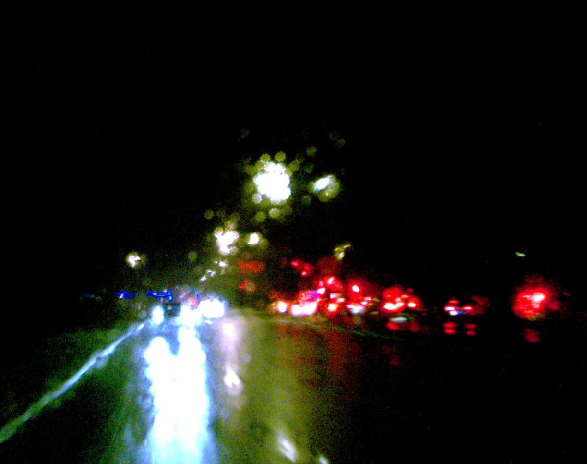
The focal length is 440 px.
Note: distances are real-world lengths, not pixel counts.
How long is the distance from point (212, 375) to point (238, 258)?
44237mm

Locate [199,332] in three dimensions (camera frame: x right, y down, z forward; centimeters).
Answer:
(-492, 534, 2299)

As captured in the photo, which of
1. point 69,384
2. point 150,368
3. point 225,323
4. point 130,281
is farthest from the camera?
point 130,281

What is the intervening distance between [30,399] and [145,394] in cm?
212

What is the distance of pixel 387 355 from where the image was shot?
1350 centimetres

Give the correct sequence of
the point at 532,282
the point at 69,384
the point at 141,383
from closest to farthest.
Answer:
1. the point at 69,384
2. the point at 141,383
3. the point at 532,282

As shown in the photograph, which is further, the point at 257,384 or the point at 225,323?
the point at 225,323

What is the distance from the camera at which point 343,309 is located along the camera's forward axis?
3193 cm

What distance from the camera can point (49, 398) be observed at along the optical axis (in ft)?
20.6

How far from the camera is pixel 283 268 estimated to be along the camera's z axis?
54.0m

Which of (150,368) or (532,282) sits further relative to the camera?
(532,282)

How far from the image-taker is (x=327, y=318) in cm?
3244

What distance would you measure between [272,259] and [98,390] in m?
46.5

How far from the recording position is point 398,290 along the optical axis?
61039mm

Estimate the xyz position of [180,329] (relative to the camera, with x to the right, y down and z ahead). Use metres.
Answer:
(-5.52, 4.80, 21.16)

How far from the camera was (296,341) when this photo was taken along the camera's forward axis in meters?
17.6

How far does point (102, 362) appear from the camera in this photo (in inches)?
443

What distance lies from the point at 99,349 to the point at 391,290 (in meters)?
52.3

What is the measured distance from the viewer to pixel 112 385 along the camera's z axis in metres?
8.11

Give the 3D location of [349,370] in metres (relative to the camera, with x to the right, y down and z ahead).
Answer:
(1.28, 3.17, 10.42)

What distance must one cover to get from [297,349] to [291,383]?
627 cm

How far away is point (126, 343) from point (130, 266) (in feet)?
143

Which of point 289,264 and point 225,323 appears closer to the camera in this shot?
point 225,323
